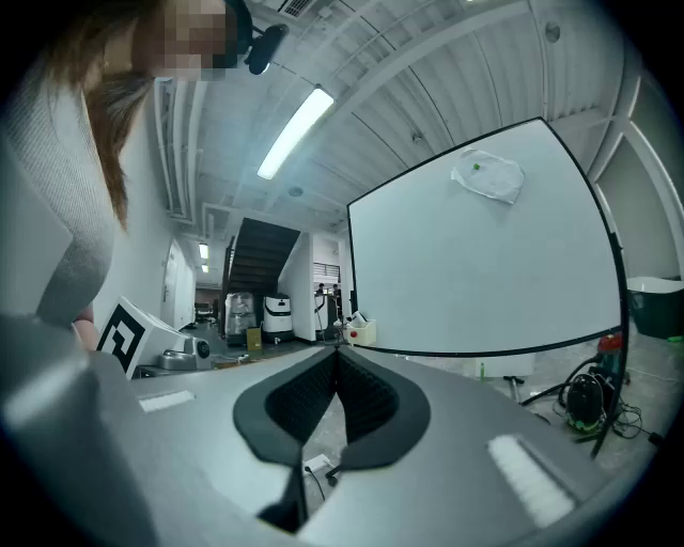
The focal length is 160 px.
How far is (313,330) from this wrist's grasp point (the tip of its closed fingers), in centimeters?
309.9

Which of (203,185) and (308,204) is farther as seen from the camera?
(308,204)

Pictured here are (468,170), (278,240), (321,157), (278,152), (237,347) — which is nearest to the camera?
(468,170)

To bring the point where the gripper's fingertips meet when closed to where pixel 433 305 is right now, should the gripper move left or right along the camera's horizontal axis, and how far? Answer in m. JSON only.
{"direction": "right", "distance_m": 0.360}

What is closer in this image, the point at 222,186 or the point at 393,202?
the point at 393,202

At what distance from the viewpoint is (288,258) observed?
12.158 ft

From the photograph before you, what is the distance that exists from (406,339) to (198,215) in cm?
332.4

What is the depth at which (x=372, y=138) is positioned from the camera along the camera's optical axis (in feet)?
4.83

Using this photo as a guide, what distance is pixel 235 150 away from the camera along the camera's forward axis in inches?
53.92

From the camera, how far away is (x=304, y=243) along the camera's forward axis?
340.5cm

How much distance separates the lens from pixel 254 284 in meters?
3.65

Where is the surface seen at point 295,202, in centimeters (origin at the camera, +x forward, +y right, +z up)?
(254.7, -77.6, 111.9)

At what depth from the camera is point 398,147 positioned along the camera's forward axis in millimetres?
1593

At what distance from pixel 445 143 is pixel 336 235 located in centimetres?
251.9

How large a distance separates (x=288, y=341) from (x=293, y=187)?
283.0 centimetres

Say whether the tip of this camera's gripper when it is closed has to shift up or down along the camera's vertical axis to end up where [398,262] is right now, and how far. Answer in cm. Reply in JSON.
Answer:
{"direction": "up", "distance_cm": 8.2}

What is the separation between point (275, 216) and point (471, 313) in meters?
2.79

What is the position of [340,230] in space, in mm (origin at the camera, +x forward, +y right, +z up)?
(3394, -26, 828)

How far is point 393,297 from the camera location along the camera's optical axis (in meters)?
0.69

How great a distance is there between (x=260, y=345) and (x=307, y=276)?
5.093 ft

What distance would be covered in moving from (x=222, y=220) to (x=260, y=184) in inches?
44.27

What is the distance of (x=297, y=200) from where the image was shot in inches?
97.98

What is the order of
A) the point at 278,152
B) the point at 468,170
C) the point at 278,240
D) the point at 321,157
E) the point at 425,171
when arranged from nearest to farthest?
the point at 468,170 → the point at 425,171 → the point at 278,152 → the point at 321,157 → the point at 278,240

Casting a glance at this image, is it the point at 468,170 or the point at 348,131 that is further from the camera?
the point at 348,131

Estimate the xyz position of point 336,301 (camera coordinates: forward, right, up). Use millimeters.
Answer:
(3674, -127, -766)

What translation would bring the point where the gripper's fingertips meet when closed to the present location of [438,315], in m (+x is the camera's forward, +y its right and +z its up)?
(0.438, 0.375, -0.125)

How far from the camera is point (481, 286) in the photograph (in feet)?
1.48
